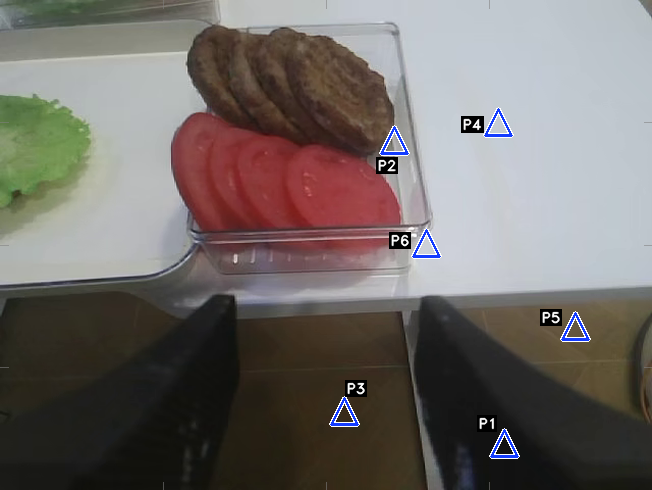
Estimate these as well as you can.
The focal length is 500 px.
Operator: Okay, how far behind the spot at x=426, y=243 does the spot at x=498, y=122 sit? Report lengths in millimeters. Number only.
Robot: 63
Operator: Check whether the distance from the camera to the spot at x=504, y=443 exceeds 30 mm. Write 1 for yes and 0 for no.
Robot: 1
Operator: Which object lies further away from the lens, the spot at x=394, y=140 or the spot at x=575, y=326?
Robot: spot at x=575, y=326
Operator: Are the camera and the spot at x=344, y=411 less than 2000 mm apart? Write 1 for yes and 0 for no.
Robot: 1
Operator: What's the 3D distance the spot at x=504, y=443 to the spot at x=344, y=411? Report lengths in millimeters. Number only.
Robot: 1079
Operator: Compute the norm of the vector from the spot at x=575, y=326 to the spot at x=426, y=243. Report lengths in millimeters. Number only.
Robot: 1021
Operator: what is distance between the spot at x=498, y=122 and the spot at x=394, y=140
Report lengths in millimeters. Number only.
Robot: 88
